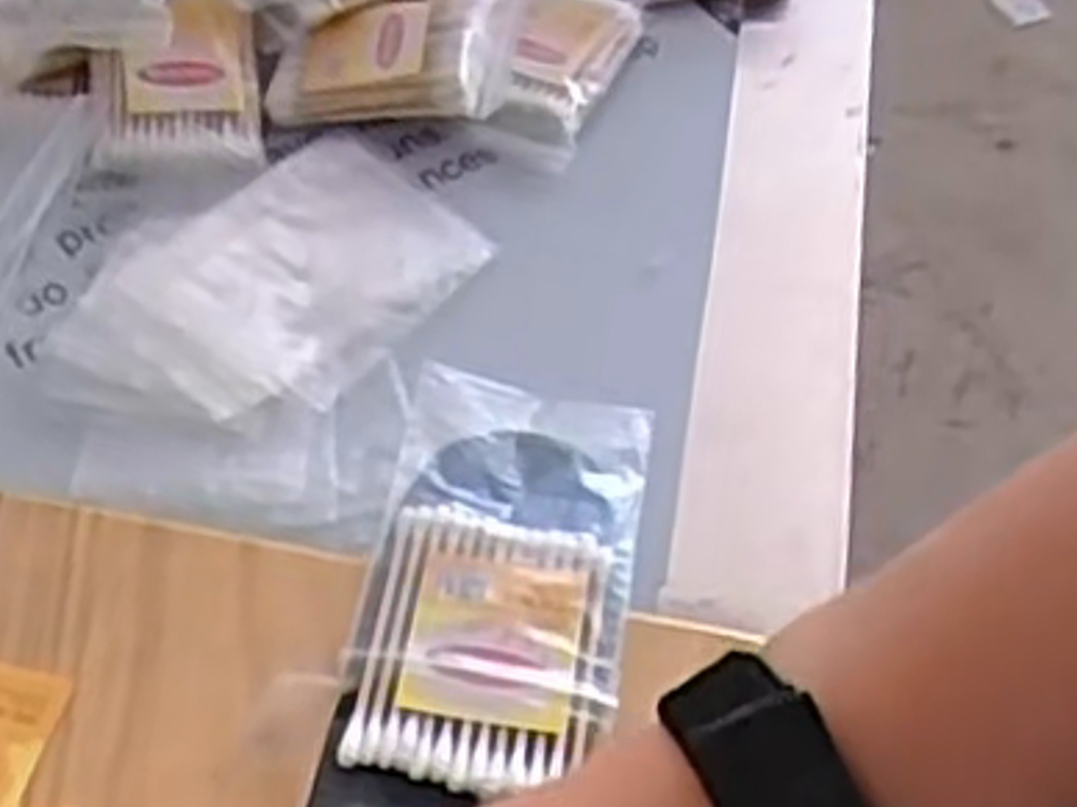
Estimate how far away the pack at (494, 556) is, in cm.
42.4
